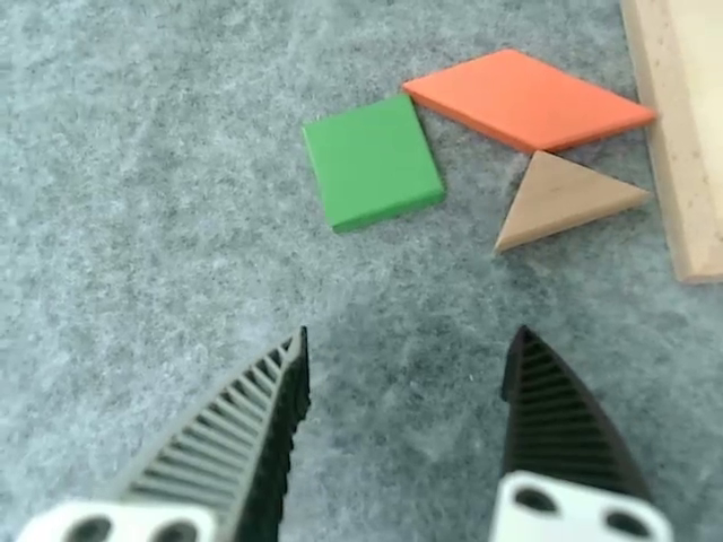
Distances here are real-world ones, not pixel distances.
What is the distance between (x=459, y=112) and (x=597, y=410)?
8.9 centimetres

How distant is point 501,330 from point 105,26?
0.509 ft

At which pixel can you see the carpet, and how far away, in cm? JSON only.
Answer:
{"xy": [136, 226], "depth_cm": 15.1}

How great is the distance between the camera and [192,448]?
0.088 meters

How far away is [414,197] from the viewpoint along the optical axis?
0.141 meters

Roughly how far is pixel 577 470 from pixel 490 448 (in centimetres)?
4.9

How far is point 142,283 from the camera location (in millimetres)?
147

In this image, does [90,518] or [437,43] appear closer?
[90,518]

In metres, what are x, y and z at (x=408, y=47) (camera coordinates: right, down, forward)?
(0.018, -0.066, 0.157)

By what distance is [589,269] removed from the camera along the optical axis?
0.138 meters

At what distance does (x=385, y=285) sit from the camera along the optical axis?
14.2cm

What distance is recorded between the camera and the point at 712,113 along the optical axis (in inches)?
5.52

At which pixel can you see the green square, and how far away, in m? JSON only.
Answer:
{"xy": [373, 162], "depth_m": 0.143}

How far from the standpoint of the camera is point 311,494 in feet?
0.432

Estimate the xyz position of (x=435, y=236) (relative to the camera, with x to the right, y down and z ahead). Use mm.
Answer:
(24, -8, 144)

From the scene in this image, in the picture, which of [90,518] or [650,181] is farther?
[650,181]

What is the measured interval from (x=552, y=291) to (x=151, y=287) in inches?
4.37

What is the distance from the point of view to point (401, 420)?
134 mm

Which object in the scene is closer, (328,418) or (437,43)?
(328,418)
